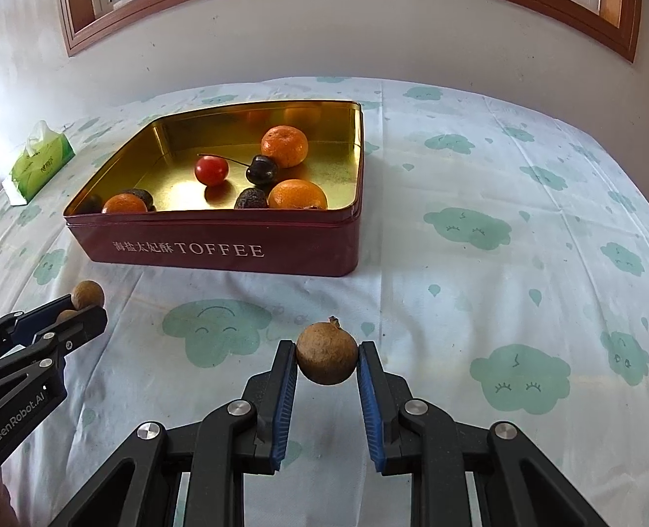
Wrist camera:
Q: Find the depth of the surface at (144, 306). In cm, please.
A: 17.7 cm
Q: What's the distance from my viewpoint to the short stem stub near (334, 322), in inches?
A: 4.7 in
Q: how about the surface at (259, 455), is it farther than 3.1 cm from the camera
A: Yes
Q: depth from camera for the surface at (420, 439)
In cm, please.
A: 6.5 cm
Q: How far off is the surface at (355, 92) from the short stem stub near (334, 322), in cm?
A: 42.0 cm
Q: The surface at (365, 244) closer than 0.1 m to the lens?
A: No
